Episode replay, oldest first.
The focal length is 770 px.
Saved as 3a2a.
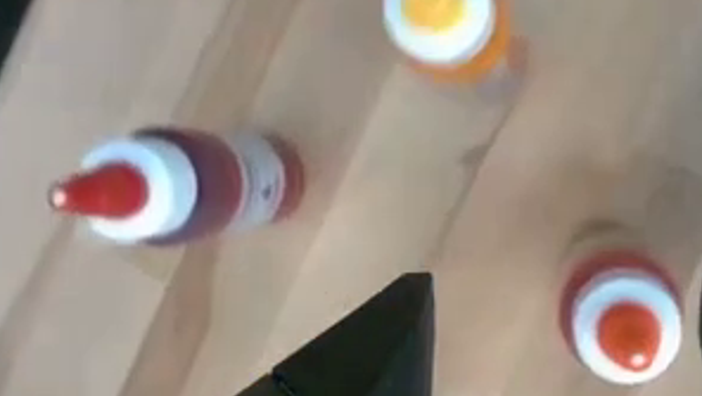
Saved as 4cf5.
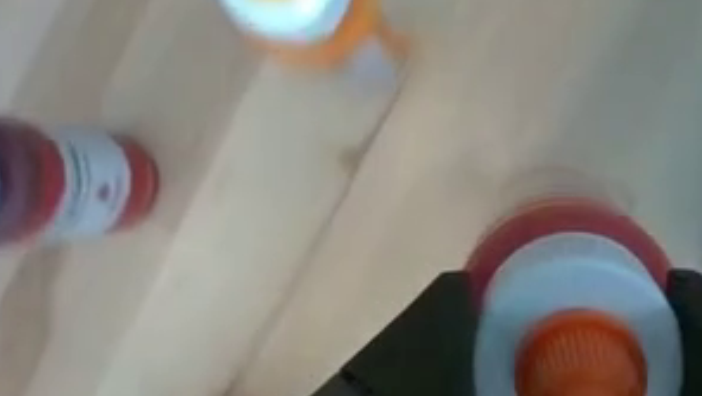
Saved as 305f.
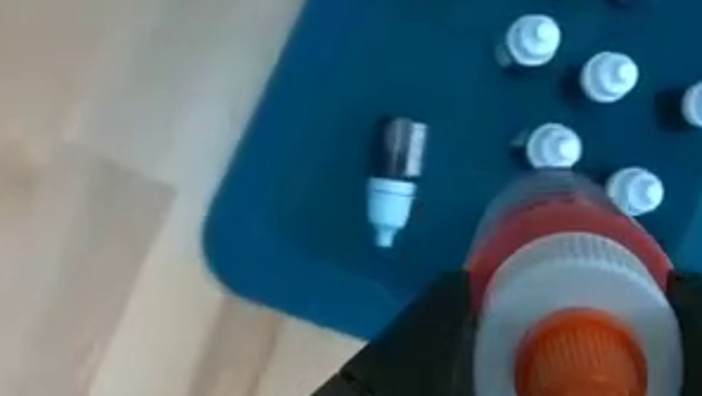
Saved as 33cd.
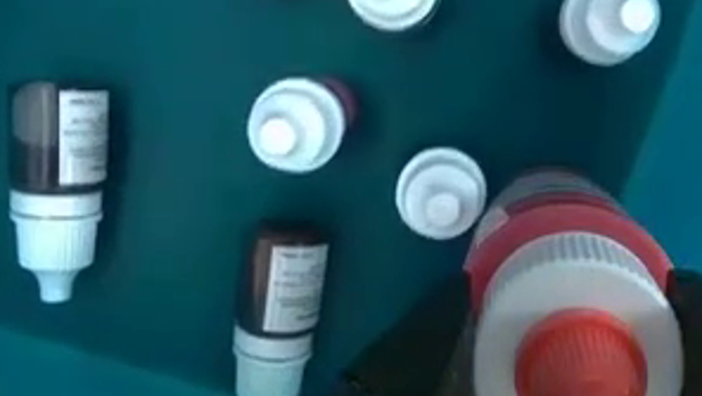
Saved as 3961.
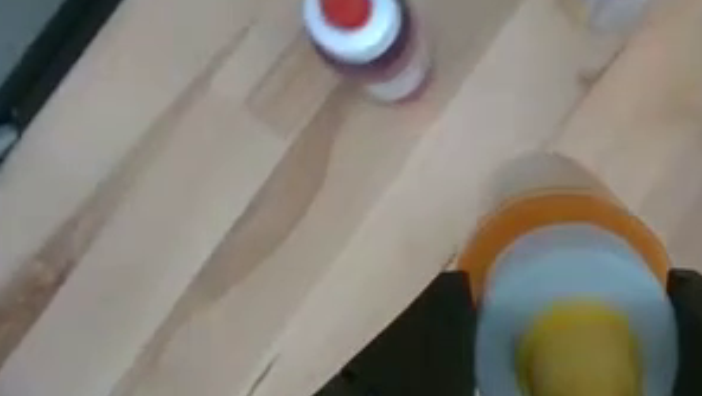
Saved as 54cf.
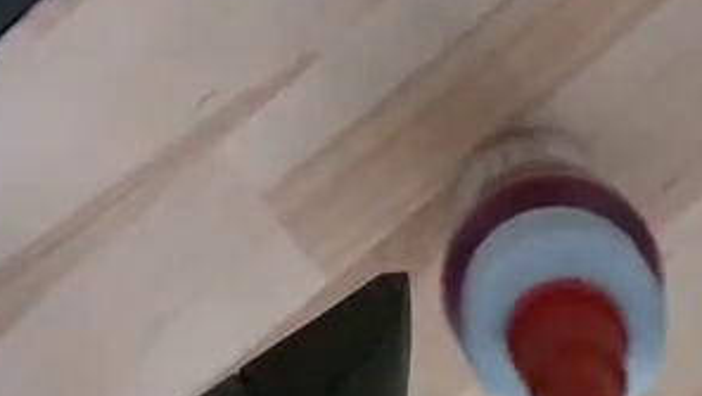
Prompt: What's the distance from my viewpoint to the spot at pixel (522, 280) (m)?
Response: Around 0.096m

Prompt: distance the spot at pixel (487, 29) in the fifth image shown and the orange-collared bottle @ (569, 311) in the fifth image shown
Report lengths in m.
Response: Around 0.244m

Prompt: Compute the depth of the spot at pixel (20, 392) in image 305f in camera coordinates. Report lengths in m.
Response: Around 0.303m

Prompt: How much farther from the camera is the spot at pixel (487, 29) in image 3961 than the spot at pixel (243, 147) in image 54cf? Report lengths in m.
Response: 0.123m

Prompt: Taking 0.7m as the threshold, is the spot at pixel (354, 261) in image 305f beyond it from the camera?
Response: No

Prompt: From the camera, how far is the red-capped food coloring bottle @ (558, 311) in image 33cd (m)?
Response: Around 0.090m

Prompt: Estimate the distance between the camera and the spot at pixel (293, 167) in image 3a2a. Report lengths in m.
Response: Around 0.294m

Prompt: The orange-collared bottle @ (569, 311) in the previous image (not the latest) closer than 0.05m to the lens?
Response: No

